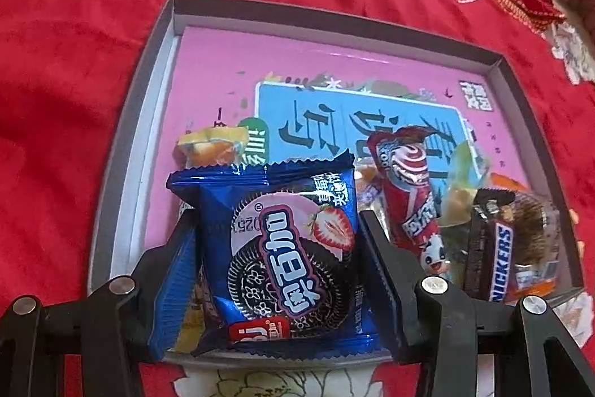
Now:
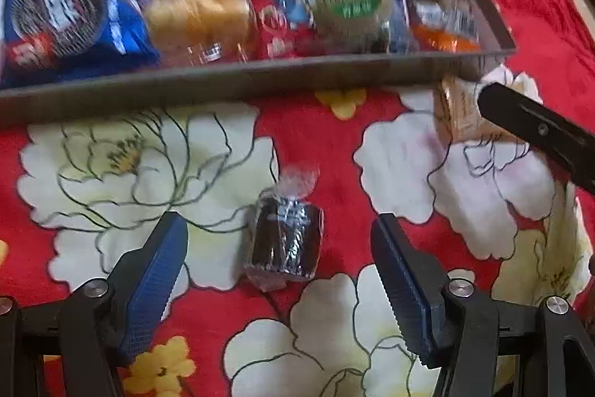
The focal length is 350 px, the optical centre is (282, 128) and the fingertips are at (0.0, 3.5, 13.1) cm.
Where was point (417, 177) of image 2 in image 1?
out of view
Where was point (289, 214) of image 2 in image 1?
out of view
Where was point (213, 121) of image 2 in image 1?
[344, 374]
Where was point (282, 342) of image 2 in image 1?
out of view
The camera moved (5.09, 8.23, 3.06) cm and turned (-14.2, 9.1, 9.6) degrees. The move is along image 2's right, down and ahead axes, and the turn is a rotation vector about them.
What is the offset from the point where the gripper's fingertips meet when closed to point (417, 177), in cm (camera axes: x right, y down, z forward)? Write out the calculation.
Same point in image 1: out of view, so can't triangulate
Estimated depth ≈ 16.3 cm
Right of the camera ≈ 6.7 cm
Down from the camera ≈ 2.4 cm
From the fingertips = (right, down, depth) - fingertips = (6.7, 2.4, 16.3) - (0.0, 3.5, 13.1) = (6.7, -1.1, 3.2) cm
Between the fingers? no
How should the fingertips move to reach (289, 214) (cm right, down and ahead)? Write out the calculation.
Same point in image 1: out of view, so can't triangulate
Estimated depth ≈ 12.4 cm
Right of the camera = (x - centre x) · depth / focal length = (289 - 282) · 12.4 / 350 = 0.2 cm
Down from the camera = (y - centre y) · depth / focal length = (214 - 128) · 12.4 / 350 = 3.0 cm
From the fingertips = (right, down, depth) - fingertips = (0.2, 3.0, 12.4) - (0.0, 3.5, 13.1) = (0.2, -0.5, -0.7) cm
Between the fingers? yes
